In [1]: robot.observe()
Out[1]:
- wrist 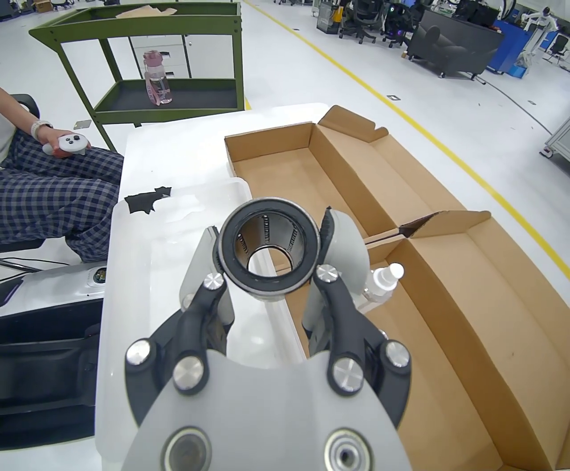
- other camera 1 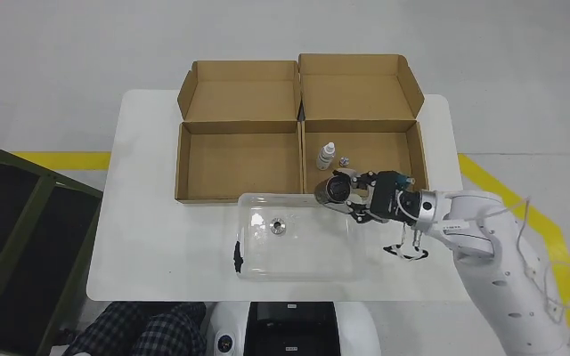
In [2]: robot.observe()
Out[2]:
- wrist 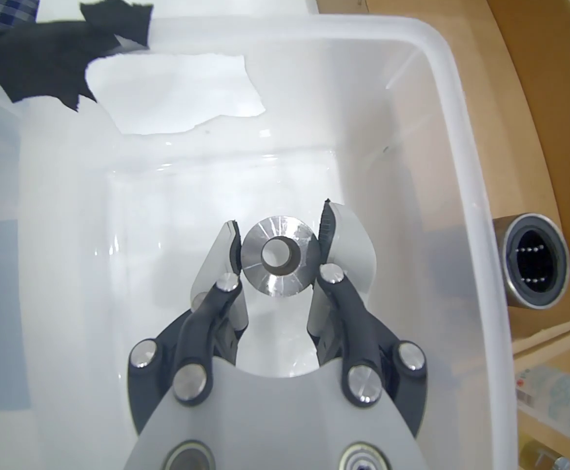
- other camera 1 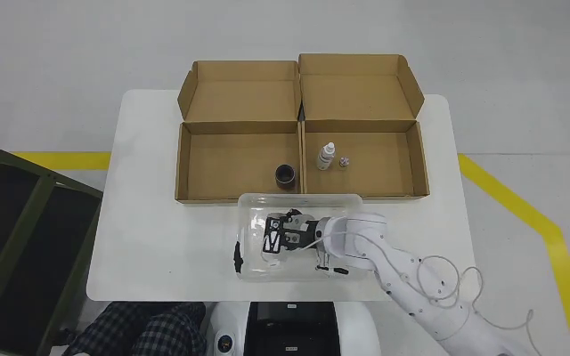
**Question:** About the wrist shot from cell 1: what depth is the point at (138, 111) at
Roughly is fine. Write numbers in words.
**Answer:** Eight hundred sixty-one millimetres.

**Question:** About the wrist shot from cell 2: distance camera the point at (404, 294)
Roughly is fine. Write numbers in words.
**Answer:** One hundred twenty-eight millimetres.

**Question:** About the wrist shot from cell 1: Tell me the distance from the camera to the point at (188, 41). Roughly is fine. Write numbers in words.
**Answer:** One thousand four hundred thirty-three millimetres.

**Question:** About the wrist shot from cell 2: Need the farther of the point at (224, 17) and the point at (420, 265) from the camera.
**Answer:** The point at (420, 265).

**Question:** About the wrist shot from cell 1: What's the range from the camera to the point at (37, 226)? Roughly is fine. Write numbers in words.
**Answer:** Four hundred sixty-five millimetres.

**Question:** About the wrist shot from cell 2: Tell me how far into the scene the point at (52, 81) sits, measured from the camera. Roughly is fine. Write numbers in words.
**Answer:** Eighty-two millimetres.

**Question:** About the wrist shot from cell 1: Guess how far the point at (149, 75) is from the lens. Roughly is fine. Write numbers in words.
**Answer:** Nine hundred nine millimetres.

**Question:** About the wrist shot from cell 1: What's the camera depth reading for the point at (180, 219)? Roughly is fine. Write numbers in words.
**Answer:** Three hundred sixty-three millimetres.

